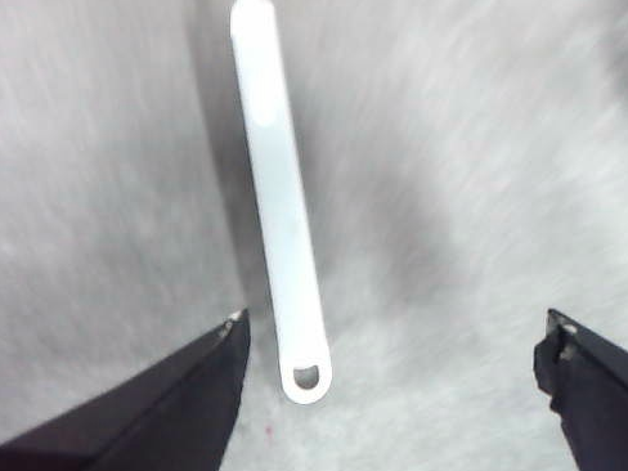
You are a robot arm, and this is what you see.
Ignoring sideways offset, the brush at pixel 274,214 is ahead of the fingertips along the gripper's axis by 11.0 cm.
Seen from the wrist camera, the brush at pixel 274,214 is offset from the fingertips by 5.0 cm left.
